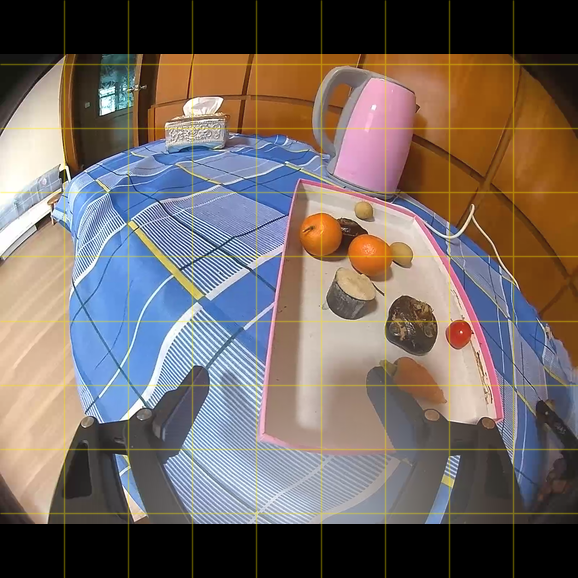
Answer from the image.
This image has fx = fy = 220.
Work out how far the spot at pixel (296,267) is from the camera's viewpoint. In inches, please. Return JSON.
{"estimate_in": 7.4}
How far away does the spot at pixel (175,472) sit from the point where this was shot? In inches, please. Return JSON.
{"estimate_in": 3.9}
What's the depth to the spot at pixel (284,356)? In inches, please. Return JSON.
{"estimate_in": 5.3}
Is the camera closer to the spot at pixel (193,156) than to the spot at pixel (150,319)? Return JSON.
{"estimate": false}
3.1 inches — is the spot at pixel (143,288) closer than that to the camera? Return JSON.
{"estimate": false}
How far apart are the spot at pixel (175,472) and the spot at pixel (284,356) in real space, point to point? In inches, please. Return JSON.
{"estimate_in": 4.3}
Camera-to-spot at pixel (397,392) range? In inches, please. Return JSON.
{"estimate_in": 3.3}
